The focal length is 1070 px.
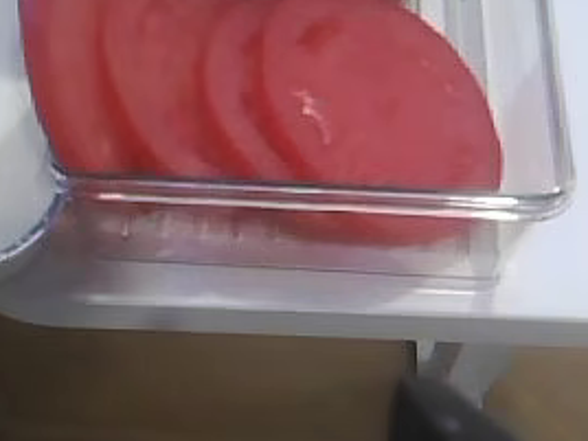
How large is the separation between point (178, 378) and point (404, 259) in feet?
2.940

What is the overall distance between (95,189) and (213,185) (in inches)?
1.20

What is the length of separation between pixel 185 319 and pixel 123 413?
0.872 m

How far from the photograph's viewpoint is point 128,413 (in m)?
1.151

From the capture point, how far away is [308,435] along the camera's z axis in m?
1.150

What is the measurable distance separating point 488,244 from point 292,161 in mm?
67

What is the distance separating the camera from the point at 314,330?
12.50 inches

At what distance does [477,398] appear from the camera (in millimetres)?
1059

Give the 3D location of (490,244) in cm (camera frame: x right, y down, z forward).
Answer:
(5.5, 0.7, 31.6)

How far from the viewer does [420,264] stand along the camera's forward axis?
311 mm

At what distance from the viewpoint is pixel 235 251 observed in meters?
0.305

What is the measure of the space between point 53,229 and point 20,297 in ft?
0.093

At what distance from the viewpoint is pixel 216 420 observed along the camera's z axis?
3.782 feet

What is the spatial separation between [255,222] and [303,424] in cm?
89.3

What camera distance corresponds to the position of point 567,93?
353 mm

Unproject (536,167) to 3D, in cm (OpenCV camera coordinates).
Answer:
(7.0, -1.5, 32.7)

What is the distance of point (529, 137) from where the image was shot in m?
0.334

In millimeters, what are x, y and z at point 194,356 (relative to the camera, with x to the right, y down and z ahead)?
(-111, 152, 1190)
